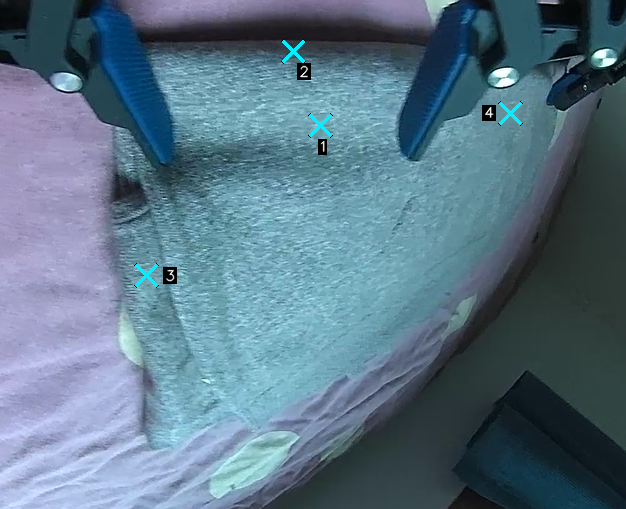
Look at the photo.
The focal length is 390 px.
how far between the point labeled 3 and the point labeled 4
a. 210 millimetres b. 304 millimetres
b
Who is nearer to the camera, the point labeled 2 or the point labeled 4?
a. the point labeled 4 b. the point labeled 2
b
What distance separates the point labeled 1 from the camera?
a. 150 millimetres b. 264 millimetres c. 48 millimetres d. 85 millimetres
a
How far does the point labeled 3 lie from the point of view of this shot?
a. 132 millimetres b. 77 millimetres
a
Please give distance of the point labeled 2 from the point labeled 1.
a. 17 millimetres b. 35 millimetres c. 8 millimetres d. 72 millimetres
b
